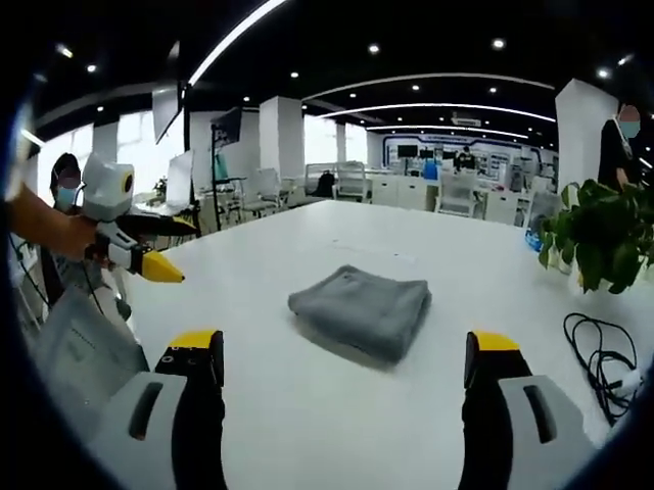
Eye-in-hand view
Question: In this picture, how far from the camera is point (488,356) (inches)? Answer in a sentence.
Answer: From the viewpoint of this photo, point (488,356) is 2.5 inches away.

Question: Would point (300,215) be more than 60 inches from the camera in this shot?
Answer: No

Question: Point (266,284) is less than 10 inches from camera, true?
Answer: No

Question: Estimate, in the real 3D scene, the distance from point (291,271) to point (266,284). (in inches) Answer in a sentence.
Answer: The estimated distance from point (266,284) to point (291,271) is 3.0 inches.

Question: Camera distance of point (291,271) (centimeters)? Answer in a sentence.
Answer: The estimated depth of point (291,271) from the camera is 50.2 centimeters.

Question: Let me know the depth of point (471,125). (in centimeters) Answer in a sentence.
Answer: Point (471,125) appears at a camera distance of 483.3 centimeters.

